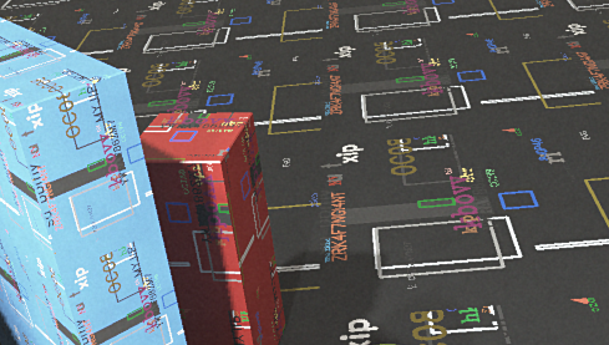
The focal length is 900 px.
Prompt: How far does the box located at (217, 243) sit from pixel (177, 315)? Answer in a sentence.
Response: It comes to 10.1 cm.

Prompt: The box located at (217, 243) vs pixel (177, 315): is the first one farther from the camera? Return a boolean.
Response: True

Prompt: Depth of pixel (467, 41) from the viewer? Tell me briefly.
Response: Looks like 122.7 cm.

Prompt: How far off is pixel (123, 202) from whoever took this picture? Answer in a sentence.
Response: It's about 44.9 cm away.

